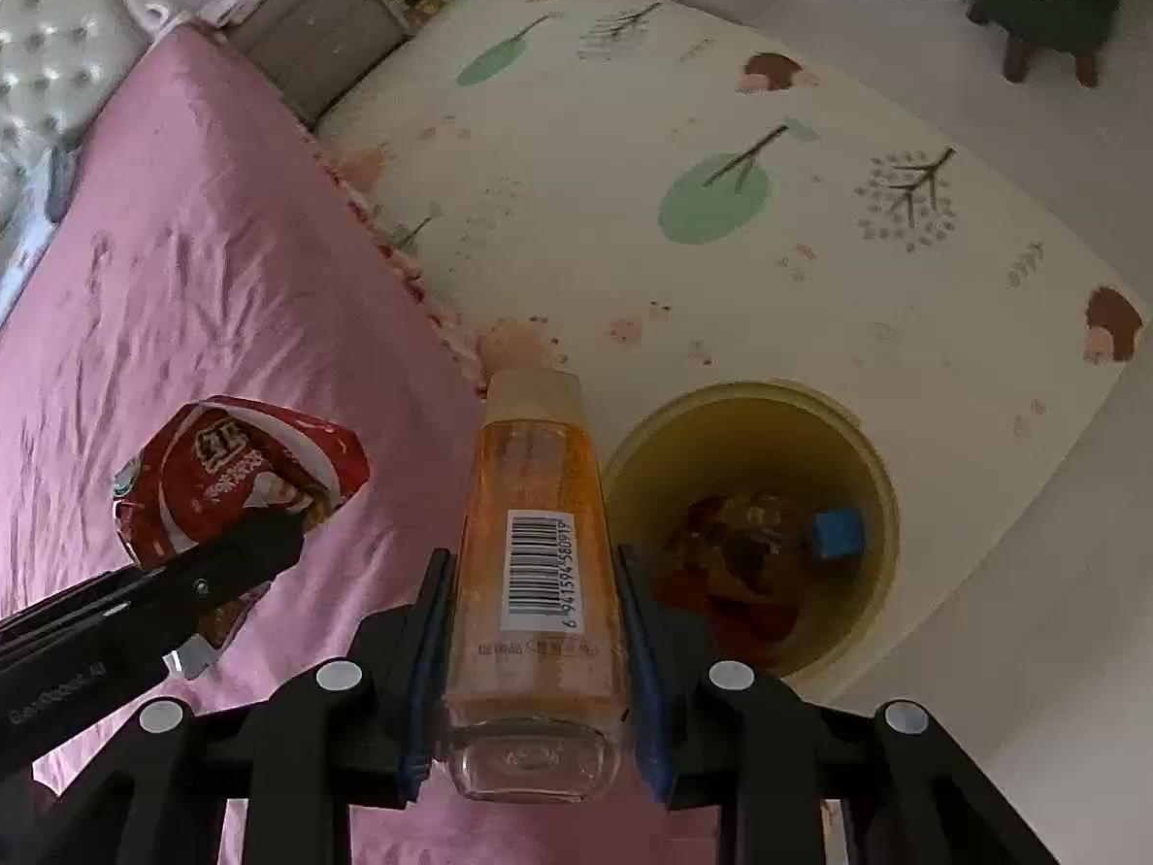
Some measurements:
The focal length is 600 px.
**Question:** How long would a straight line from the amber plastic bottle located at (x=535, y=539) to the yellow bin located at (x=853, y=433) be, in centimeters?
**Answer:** Best guess: 46.1 centimeters.

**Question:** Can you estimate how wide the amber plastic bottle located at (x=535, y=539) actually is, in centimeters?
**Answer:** About 2.7 centimeters, judging by the image.

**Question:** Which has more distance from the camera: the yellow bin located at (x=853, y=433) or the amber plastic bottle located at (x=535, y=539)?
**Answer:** The yellow bin is farther.

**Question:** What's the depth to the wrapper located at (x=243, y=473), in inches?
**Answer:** I'd say 6.3 inches.

